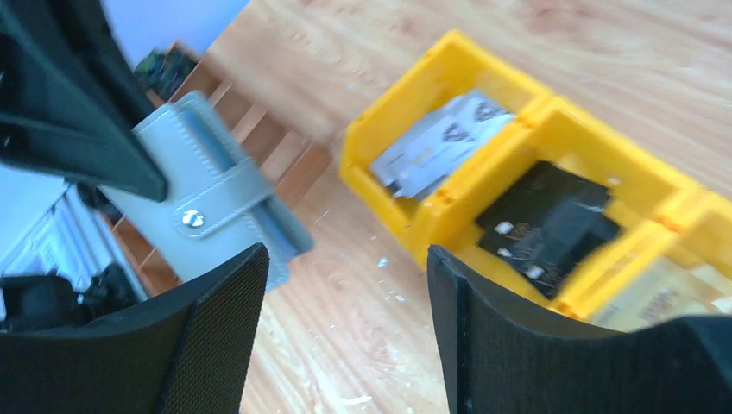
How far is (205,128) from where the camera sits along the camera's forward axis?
180 millimetres

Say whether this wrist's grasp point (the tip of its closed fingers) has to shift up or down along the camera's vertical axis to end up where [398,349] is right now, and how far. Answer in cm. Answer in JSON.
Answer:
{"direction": "down", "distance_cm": 12.0}

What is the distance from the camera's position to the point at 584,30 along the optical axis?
0.39 meters

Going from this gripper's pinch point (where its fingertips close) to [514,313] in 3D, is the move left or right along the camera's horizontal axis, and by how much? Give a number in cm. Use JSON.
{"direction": "right", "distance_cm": 3.8}

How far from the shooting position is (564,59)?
385 mm

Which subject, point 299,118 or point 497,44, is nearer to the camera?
point 497,44

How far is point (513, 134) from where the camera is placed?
0.30 m

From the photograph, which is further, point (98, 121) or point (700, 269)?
point (700, 269)

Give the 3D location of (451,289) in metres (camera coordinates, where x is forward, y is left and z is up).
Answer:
(0.108, -0.026, -0.025)

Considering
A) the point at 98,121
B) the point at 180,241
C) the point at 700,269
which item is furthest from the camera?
the point at 700,269

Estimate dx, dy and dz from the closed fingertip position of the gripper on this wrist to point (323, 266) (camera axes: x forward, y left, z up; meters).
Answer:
(0.264, 0.038, -0.049)

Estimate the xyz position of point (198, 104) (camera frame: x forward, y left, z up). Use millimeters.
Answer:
(178, 79, 48)

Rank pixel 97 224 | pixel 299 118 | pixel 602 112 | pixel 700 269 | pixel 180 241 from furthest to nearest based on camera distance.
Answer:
1. pixel 97 224
2. pixel 299 118
3. pixel 602 112
4. pixel 700 269
5. pixel 180 241

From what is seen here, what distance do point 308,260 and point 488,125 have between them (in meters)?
0.24

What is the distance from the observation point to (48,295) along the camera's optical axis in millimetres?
381

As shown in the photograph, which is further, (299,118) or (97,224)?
(97,224)

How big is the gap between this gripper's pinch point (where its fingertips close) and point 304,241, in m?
0.06

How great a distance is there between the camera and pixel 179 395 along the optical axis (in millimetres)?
76

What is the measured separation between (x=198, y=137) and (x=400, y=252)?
0.25 m

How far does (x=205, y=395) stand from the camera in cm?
8.8

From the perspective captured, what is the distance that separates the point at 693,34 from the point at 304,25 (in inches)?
17.97

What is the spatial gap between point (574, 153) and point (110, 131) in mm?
340

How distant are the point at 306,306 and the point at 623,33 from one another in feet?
1.42

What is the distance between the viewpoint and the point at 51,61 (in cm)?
15.3

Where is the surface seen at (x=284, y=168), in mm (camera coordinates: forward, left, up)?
(472, 99, 46)

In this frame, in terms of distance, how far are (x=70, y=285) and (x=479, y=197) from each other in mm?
444

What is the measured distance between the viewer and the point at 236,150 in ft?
0.61
